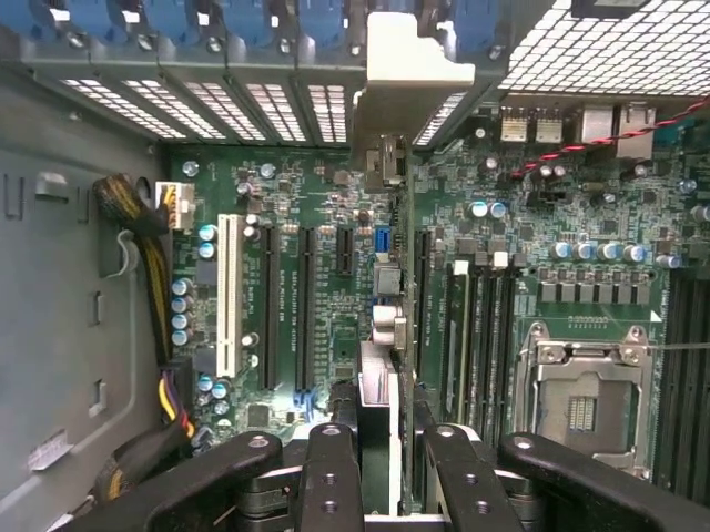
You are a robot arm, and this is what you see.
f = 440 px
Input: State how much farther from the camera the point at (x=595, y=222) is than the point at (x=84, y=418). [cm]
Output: 6.0 cm
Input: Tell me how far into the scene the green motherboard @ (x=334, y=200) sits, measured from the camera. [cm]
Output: 23.7 cm
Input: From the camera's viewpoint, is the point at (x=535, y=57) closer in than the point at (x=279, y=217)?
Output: Yes
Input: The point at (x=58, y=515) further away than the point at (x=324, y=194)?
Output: No
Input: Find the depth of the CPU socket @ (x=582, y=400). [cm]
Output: 24.2 cm
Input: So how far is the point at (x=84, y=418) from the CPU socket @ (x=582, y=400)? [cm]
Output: 24.7 cm
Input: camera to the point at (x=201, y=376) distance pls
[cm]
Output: 24.2 cm
